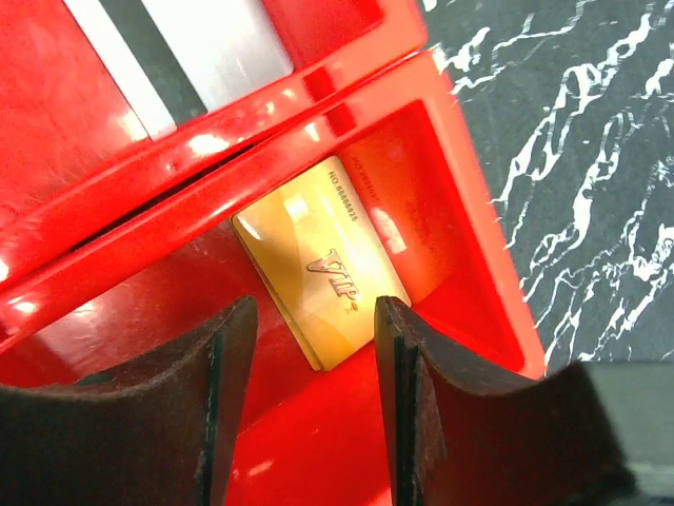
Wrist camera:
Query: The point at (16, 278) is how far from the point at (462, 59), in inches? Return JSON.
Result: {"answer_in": 8.1}
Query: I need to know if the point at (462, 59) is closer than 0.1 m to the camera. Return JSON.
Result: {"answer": false}
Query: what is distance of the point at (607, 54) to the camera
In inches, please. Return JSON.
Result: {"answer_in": 9.7}
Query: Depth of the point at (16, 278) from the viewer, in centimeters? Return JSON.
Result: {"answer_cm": 8.3}
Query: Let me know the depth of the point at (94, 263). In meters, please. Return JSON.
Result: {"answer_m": 0.087}
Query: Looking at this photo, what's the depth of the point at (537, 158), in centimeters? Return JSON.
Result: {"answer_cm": 23.7}
